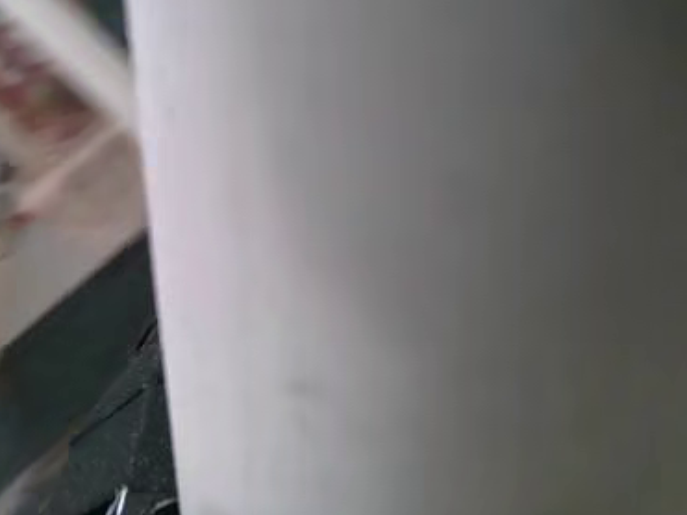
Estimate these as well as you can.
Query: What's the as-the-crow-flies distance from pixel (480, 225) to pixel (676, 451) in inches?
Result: About 1.0 inches.
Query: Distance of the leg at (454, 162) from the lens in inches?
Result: It's about 1.7 inches away.
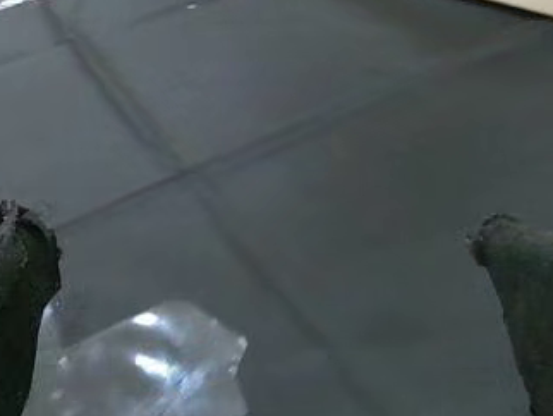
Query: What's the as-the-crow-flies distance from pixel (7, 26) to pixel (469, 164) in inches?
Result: About 14.4 inches.
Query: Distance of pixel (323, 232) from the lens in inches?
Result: It's about 10.5 inches away.
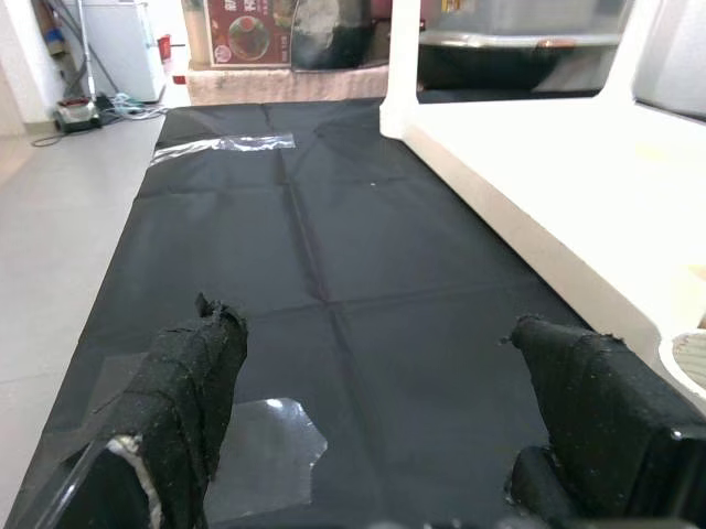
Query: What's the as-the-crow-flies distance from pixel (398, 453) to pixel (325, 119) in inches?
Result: About 22.4 inches.
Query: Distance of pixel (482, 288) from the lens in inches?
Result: It's about 12.6 inches away.
